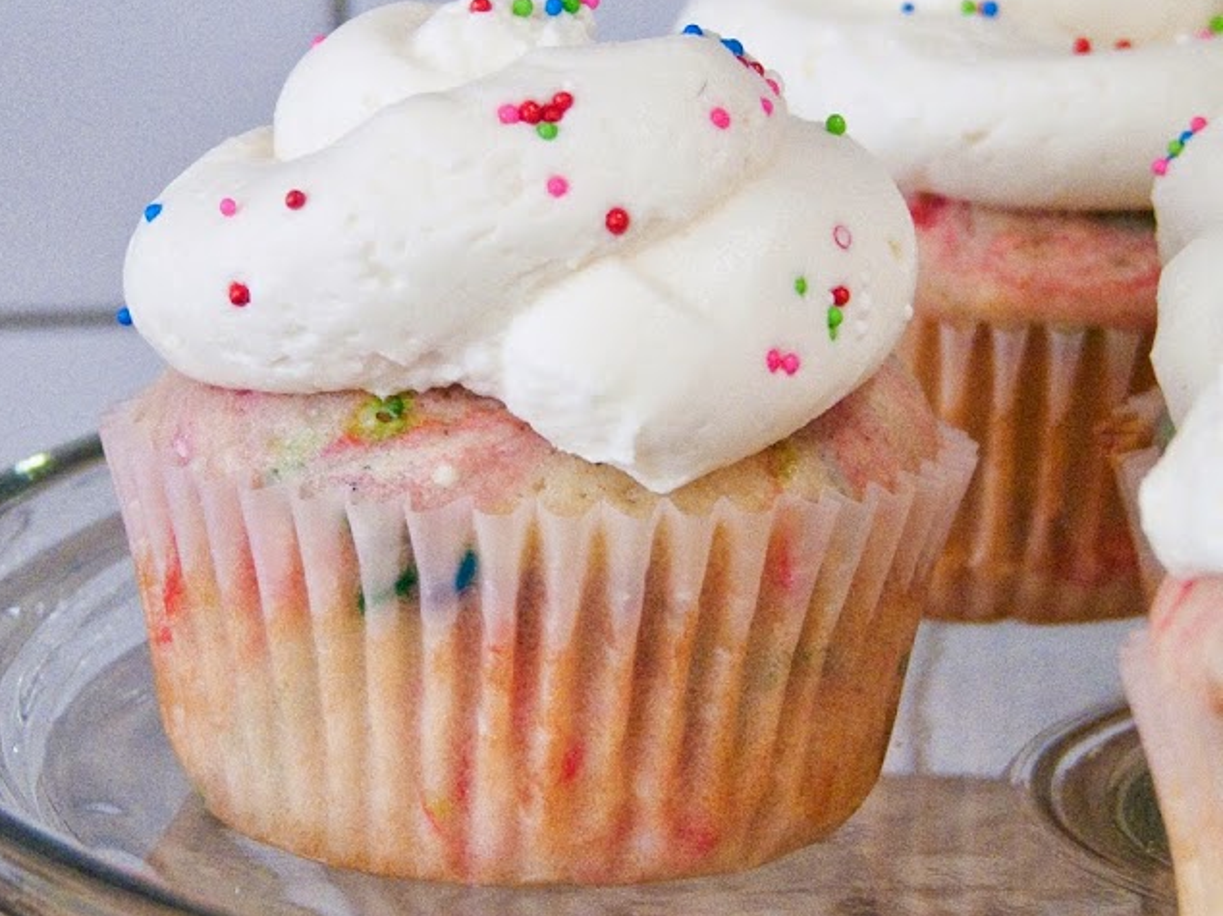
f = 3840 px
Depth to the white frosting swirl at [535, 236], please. Its depth is about 0.309 m.
